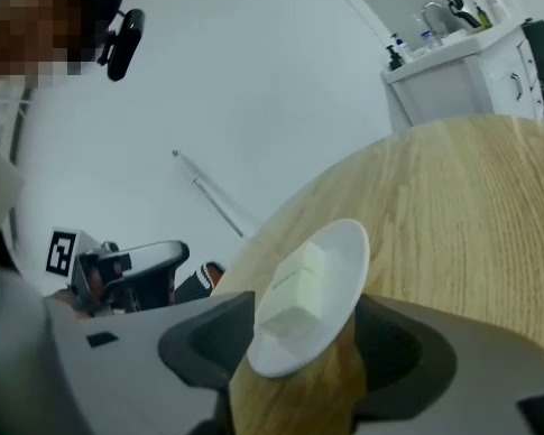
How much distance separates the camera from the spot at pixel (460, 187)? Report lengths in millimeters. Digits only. 91
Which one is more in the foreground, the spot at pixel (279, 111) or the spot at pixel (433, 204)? spot at pixel (433, 204)
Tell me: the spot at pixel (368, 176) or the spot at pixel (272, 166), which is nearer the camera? spot at pixel (368, 176)
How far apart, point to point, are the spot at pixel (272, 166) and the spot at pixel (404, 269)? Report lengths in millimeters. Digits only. 717
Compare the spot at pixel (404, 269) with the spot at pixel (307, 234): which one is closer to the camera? spot at pixel (404, 269)
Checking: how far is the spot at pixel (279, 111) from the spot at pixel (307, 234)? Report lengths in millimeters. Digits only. 638
